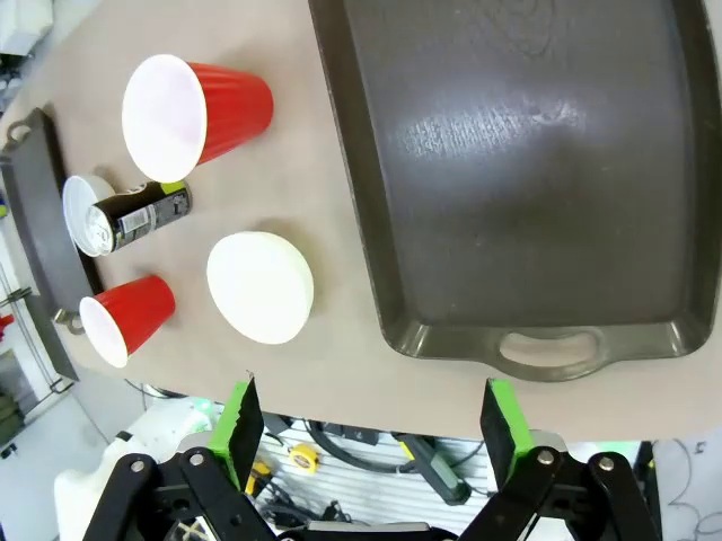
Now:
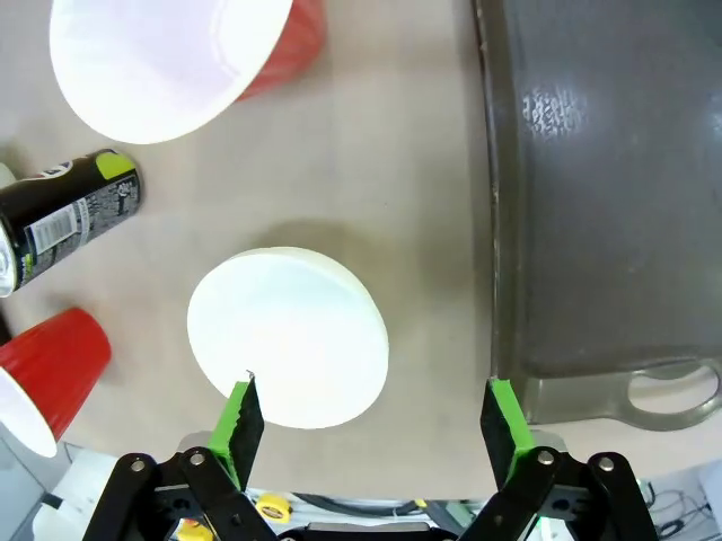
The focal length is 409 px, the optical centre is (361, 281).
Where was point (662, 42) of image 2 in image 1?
[476, 71]
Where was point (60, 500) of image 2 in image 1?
[130, 435]
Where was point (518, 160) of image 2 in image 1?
[379, 174]
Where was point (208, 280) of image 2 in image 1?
[215, 249]
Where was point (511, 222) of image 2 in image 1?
[378, 213]
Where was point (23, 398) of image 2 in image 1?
[110, 322]
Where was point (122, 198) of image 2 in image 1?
[176, 205]
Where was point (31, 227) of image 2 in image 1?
[121, 219]
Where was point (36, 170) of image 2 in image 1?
[125, 188]
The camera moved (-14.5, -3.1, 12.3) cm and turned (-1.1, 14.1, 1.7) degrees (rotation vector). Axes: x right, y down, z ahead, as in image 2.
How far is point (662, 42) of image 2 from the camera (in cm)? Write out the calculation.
Same point in image 1: (476, 71)
Lens distortion: too large to triangulate
Depth by eye ≈ 14.4 cm
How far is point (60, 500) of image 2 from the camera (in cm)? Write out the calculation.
Same point in image 1: (130, 435)
Lens distortion: too large to triangulate
Depth by eye ≈ 46.8 cm
